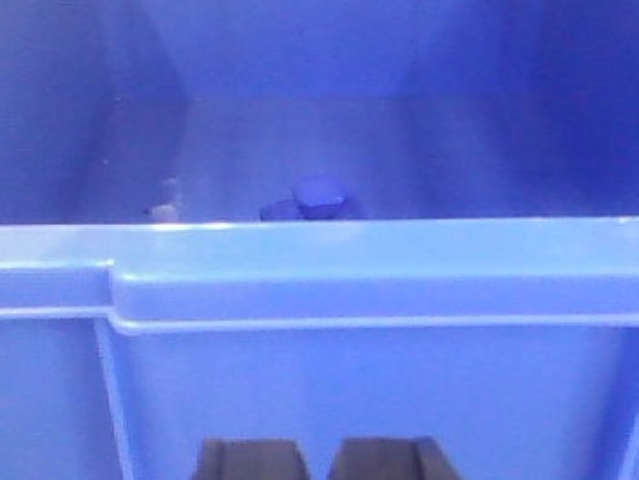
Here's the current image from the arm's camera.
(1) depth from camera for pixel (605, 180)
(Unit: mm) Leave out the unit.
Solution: 488
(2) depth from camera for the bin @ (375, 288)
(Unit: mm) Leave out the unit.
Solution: 192
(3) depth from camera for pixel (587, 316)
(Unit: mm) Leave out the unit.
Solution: 196
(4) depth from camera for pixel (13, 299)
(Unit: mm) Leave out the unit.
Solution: 196
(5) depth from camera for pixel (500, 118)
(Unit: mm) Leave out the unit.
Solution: 605
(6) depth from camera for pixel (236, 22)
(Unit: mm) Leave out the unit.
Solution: 612
